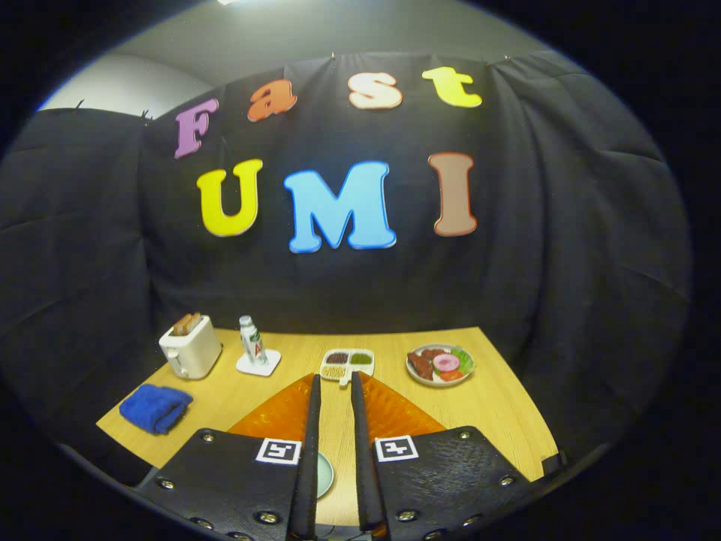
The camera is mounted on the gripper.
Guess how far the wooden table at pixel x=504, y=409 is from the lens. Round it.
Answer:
17 in
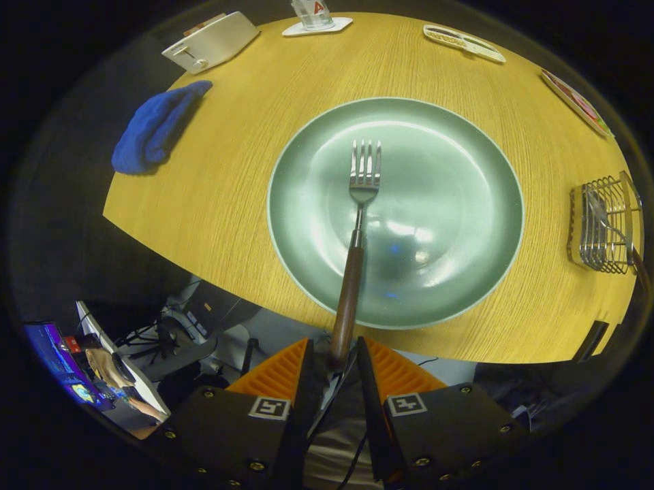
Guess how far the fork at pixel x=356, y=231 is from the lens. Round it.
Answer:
7 in
